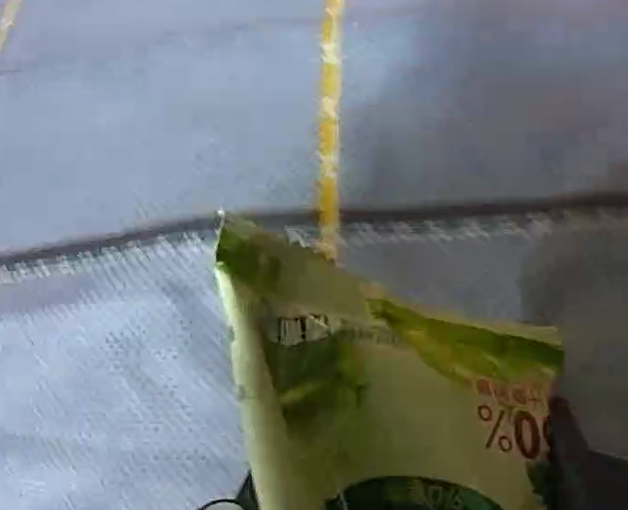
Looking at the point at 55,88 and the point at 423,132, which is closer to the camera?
the point at 423,132

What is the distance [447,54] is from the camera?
183 millimetres

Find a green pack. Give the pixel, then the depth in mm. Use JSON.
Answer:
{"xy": [398, 493], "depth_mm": 85}

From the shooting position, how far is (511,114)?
0.170 meters

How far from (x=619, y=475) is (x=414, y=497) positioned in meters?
0.036

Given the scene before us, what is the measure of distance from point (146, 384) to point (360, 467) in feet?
0.312

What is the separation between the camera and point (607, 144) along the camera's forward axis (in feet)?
0.530

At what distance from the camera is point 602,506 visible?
7.2 centimetres

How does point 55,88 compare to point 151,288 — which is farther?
point 55,88

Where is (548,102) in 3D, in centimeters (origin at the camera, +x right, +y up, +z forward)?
(7.7, 5.3, 17.0)

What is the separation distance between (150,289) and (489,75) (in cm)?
13.3

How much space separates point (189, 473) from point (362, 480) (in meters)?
0.082

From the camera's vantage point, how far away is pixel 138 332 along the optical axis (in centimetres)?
16.7

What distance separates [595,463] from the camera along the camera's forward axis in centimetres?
8.3

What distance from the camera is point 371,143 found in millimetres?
174

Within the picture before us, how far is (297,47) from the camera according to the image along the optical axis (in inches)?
7.71

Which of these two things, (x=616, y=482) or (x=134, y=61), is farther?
(x=134, y=61)

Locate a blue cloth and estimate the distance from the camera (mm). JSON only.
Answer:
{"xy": [109, 403], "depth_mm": 161}

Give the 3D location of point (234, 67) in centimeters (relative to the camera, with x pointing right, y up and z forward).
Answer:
(-3.2, 6.9, 19.8)
